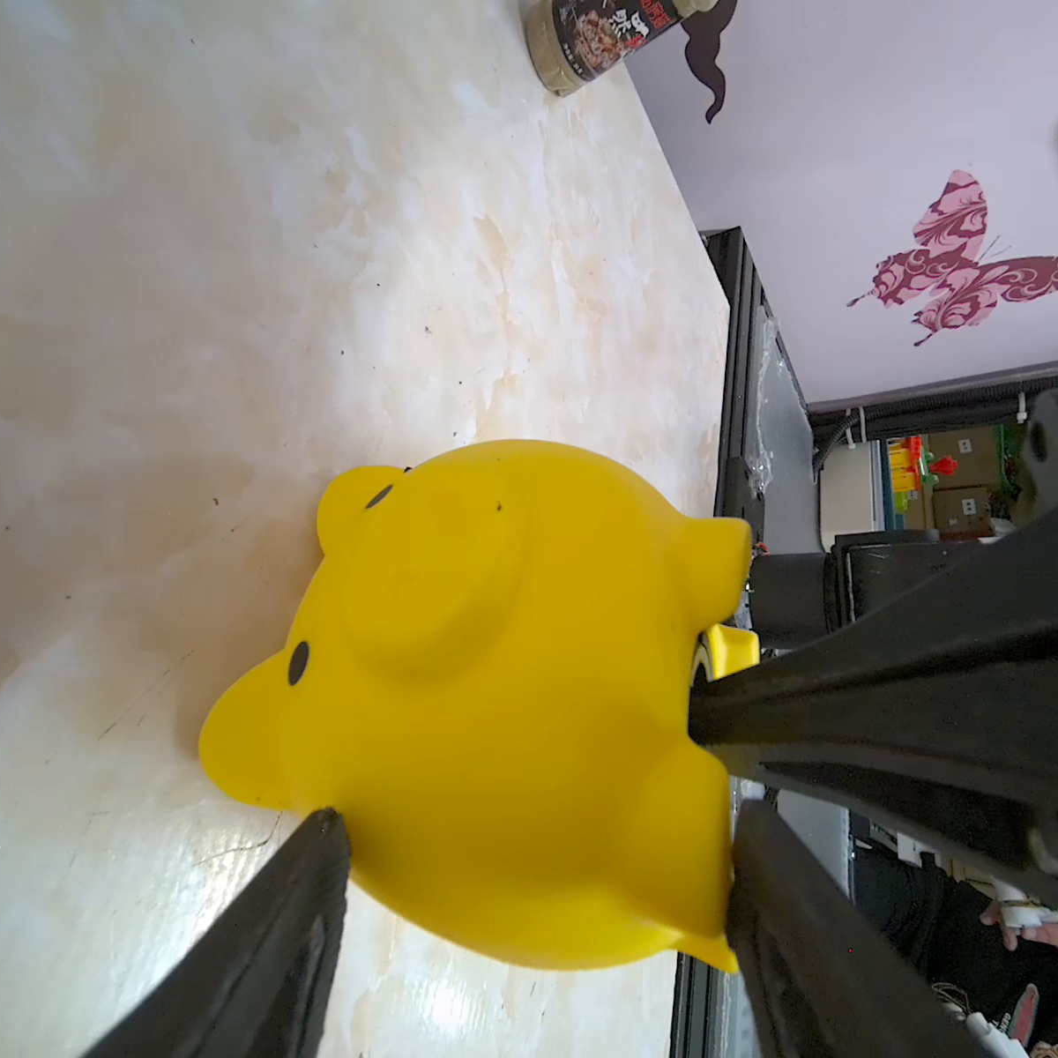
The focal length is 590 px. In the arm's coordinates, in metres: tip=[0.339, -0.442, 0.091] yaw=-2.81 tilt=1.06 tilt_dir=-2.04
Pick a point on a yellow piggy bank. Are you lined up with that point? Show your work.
Yellow piggy bank: pixel (466, 703)
Where the gripper would land, going straight down: (523, 842)
Gap right in the picture ≈ -0.004 m
Gap up in the picture ≈ 0.020 m
Picture right, in the arm's axes = (cos(yaw), sin(yaw)) = (cos(-2.81), sin(-2.81)) = (-0.946, -0.326)
Picture up, in the arm's axes = (-sin(yaw), cos(yaw)) = (0.326, -0.946)
Move = gap right × picture right + gap up × picture up = -0.004 × (-0.946, -0.326) + 0.020 × (0.326, -0.946) = (0.010, -0.018) m
Target = tip + move = (0.339, -0.442) + (0.010, -0.018) = (0.349, -0.460) m
Length of the move = √(0.010² + (-0.018)²) = 0.021 m
Lined up (within 0.02 m)? 0.021 ≥ 0.02, so no
